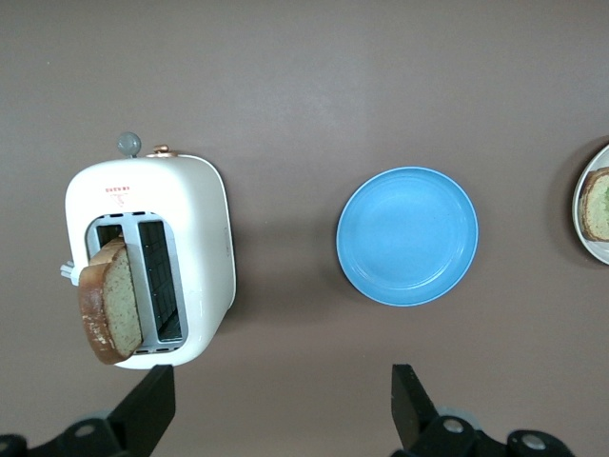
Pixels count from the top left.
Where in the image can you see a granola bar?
not in frame
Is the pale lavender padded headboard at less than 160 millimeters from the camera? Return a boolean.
not in frame
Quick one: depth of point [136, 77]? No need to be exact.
483 millimeters
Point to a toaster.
[205, 239]
